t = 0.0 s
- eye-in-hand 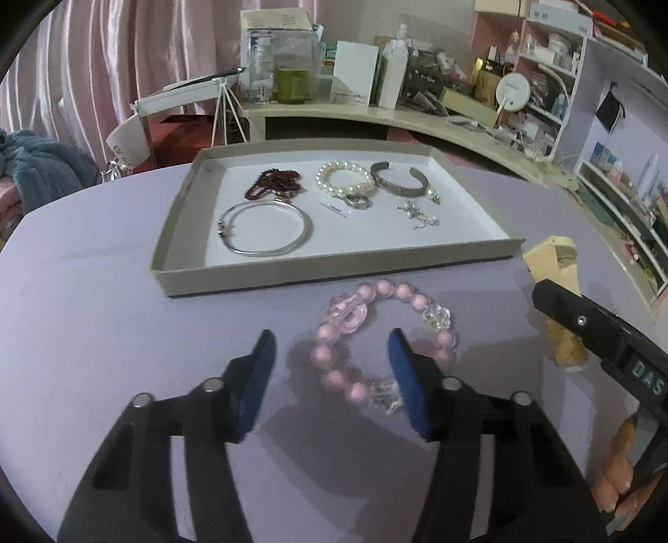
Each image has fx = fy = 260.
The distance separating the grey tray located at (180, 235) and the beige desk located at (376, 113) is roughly 59.1 centimetres.
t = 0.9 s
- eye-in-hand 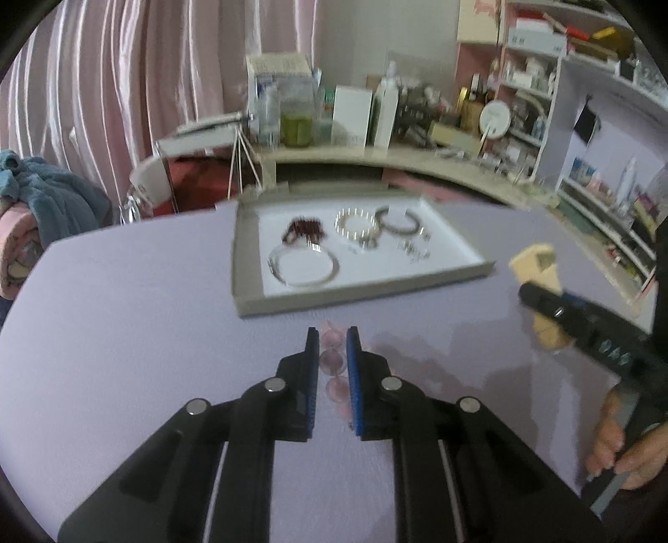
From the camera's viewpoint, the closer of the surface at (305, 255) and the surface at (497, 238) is the surface at (305, 255).
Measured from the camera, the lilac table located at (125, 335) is 18.6 centimetres away.
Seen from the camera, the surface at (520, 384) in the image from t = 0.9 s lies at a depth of 17.7 centimetres.
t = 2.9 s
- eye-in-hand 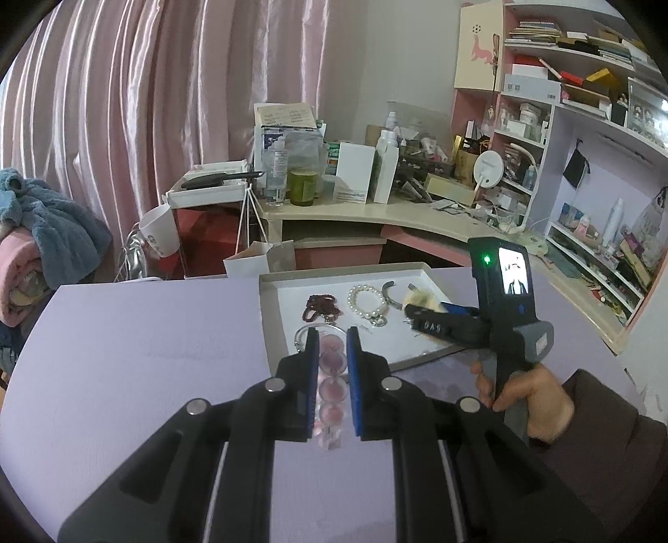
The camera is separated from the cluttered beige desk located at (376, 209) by 78.3 centimetres.
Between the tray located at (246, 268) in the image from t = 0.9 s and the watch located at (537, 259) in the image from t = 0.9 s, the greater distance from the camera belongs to the tray.
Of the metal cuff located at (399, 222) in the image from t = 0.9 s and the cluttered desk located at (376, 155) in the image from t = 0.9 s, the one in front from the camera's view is the metal cuff.
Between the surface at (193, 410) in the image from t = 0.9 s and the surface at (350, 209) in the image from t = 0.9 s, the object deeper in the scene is the surface at (350, 209) in the image from t = 0.9 s.
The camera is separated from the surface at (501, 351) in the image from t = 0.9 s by 20.6 centimetres.
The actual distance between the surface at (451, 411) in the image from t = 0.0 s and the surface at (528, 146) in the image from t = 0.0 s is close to 96.2 centimetres.
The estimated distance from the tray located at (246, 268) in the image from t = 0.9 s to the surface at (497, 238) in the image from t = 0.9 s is 38.5 centimetres.
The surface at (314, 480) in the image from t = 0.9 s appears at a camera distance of 12.6 centimetres.
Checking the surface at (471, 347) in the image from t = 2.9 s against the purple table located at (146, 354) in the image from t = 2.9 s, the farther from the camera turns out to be the purple table located at (146, 354) in the image from t = 2.9 s.
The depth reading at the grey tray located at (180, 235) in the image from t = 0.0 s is 16.8 centimetres.
